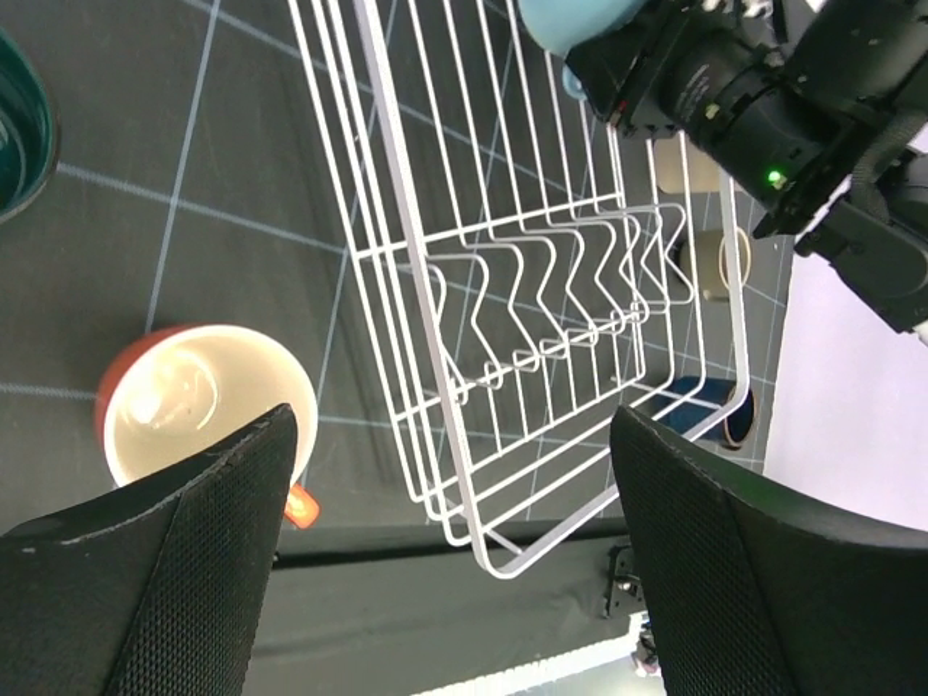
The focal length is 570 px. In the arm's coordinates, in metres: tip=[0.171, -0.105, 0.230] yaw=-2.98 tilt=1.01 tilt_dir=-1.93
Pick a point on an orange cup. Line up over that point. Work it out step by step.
Orange cup: pixel (184, 384)
Going straight down, the gripper lands at: (263, 377)
Offset right in the picture ~ -0.017 m
Offset up in the picture ~ -0.008 m
Picture right, in the arm's axes = (cos(yaw), sin(yaw)) = (cos(-2.98), sin(-2.98)) = (-0.987, -0.161)
Picture up, in the arm's axes = (-sin(yaw), cos(yaw)) = (0.161, -0.987)
Move = offset right * picture right + offset up * picture up = -0.017 * (-0.987, -0.161) + (-0.008) * (0.161, -0.987) = (0.015, 0.011) m
Target = tip + move = (0.171, -0.105) + (0.015, 0.011) = (0.186, -0.094) m
Length of the move = sqrt(0.015**2 + 0.011**2) = 0.019 m
Lined up already (within 0.02 m)? 0.019 < 0.02, so yes
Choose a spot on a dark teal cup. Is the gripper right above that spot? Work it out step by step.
Dark teal cup: pixel (31, 134)
Going straight down, the gripper lands at: (263, 377)
Offset right in the picture ~ -0.081 m
Offset up in the picture ~ 0.104 m
Picture right, in the arm's axes = (cos(yaw), sin(yaw)) = (cos(-2.98), sin(-2.98)) = (-0.987, -0.161)
Picture up, in the arm's axes = (-sin(yaw), cos(yaw)) = (0.161, -0.987)
Move = offset right * picture right + offset up * picture up = -0.081 * (-0.987, -0.161) + 0.104 * (0.161, -0.987) = (0.097, -0.090) m
Target = tip + move = (0.171, -0.105) + (0.097, -0.090) = (0.268, -0.195) m
Length of the move = sqrt(0.097**2 + (-0.090)**2) = 0.132 m
Lined up (within 0.02 m)? 0.132 >= 0.02, so no
